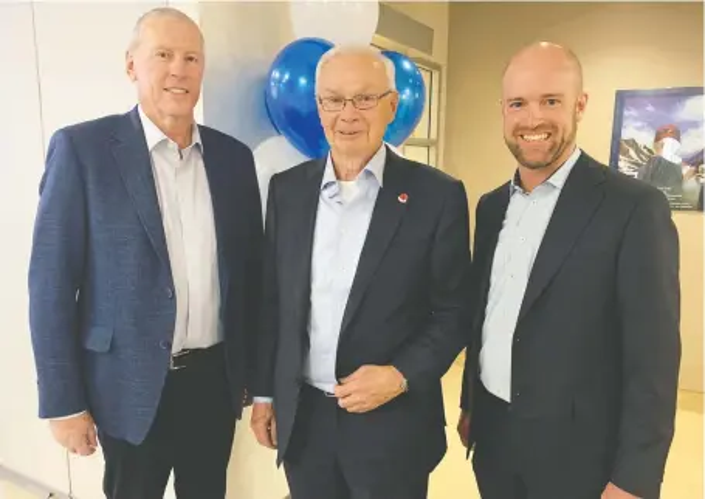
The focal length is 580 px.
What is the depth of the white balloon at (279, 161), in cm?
222.9
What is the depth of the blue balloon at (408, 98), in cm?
224.2
